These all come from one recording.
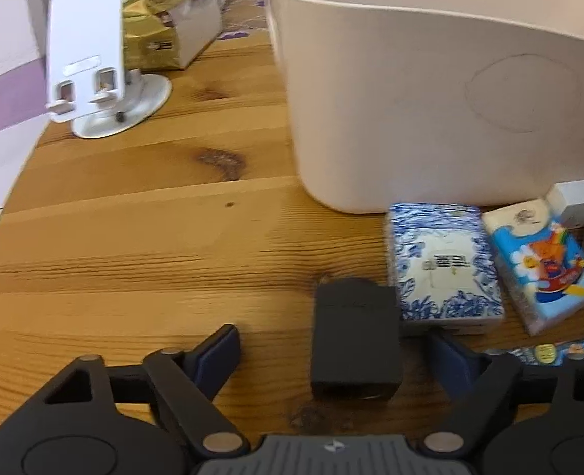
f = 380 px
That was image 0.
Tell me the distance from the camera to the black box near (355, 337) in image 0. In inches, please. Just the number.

5.1

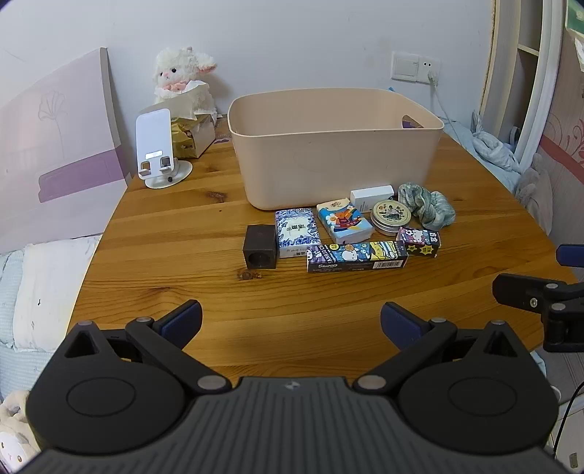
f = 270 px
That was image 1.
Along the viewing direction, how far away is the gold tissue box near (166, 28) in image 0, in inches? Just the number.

11.3

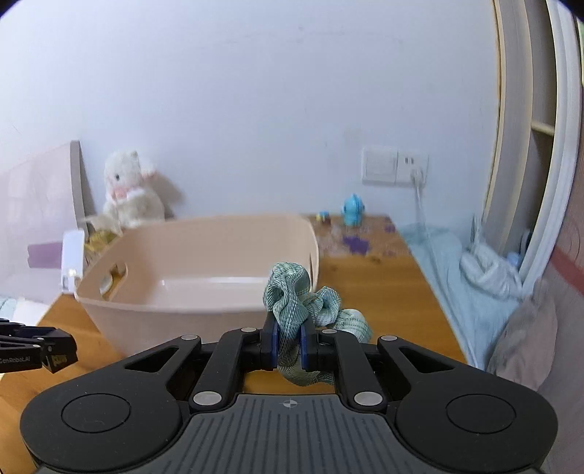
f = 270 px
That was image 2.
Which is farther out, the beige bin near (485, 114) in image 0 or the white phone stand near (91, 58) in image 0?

white phone stand

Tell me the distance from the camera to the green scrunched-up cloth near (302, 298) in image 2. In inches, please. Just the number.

5.6

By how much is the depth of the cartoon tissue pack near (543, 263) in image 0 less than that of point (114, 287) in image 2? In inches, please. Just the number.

11.9

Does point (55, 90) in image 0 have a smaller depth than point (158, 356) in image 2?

No

